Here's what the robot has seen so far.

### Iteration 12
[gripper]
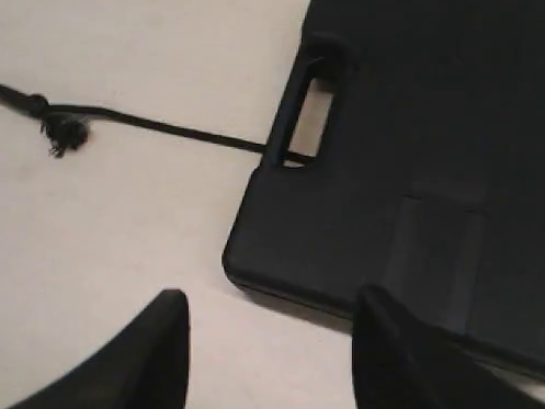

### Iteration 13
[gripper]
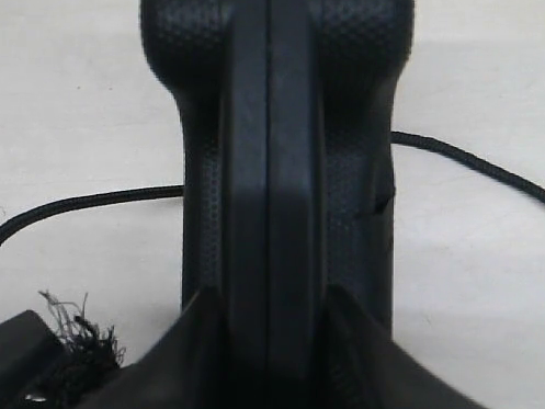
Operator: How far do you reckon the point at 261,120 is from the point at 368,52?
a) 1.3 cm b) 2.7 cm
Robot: b) 2.7 cm
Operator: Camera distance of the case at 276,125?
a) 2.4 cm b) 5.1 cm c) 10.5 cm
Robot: c) 10.5 cm
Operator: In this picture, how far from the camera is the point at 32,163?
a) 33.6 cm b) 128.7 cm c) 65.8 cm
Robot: a) 33.6 cm
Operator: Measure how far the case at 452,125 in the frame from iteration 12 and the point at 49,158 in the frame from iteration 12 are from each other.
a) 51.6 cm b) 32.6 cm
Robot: b) 32.6 cm
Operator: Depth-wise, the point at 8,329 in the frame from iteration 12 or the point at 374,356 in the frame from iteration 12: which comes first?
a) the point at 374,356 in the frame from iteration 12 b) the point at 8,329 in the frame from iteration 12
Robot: a) the point at 374,356 in the frame from iteration 12
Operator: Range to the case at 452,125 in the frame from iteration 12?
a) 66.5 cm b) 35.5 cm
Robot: b) 35.5 cm
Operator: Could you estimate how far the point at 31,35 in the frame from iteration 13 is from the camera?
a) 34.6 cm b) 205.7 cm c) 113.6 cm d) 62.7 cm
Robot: a) 34.6 cm
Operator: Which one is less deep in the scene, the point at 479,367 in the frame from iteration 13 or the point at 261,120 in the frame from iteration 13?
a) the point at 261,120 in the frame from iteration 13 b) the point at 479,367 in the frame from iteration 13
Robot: a) the point at 261,120 in the frame from iteration 13
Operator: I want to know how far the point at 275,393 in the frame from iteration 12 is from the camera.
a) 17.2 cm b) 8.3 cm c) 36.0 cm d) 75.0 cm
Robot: c) 36.0 cm
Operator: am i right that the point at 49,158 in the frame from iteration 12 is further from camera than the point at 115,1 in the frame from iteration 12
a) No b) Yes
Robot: a) No
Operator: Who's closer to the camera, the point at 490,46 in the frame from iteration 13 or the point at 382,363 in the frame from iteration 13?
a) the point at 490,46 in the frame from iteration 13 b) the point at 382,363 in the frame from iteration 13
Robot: b) the point at 382,363 in the frame from iteration 13
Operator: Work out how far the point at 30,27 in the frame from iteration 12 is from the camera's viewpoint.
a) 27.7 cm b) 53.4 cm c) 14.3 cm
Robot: b) 53.4 cm
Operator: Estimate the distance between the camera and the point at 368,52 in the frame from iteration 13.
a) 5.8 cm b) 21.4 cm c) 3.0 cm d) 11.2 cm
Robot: d) 11.2 cm
